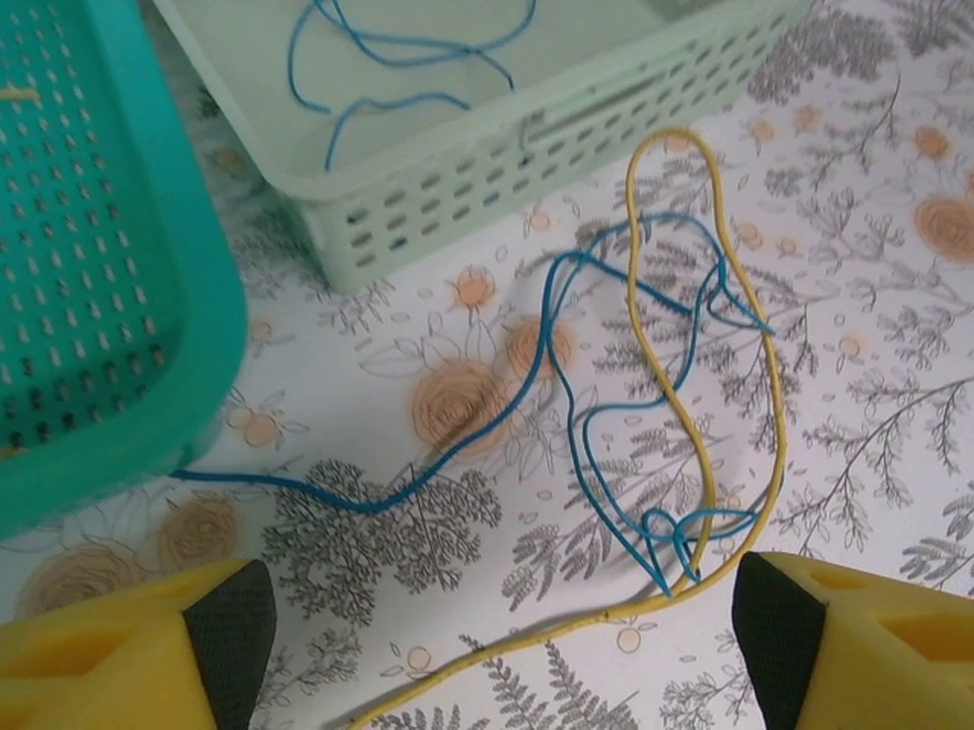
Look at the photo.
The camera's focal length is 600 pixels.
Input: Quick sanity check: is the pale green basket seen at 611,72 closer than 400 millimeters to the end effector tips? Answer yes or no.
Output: yes
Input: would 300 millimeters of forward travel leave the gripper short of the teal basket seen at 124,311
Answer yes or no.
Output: no
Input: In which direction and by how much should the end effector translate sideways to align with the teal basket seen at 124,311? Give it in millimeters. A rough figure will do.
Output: Measured left/right from the fingertips, the teal basket seen at 124,311 sits 153 millimeters to the left.
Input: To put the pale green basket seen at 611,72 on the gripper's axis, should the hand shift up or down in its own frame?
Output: To aim directly at the pale green basket seen at 611,72, the end effector must shift, in its own frame, up.
